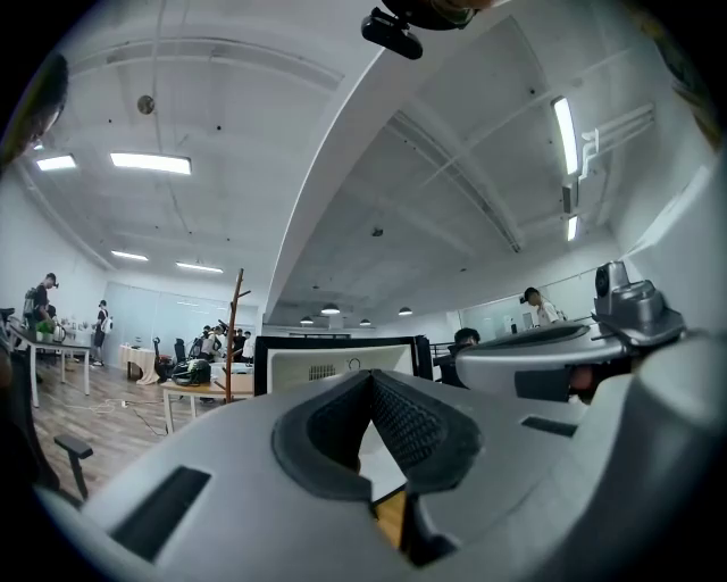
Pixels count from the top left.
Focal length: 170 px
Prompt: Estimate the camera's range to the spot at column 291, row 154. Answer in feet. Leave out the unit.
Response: 6.2

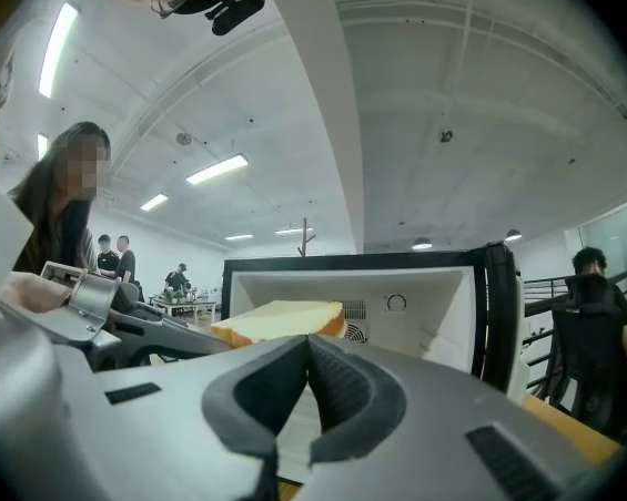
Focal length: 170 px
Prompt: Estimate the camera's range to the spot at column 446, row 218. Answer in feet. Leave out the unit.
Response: 14.8

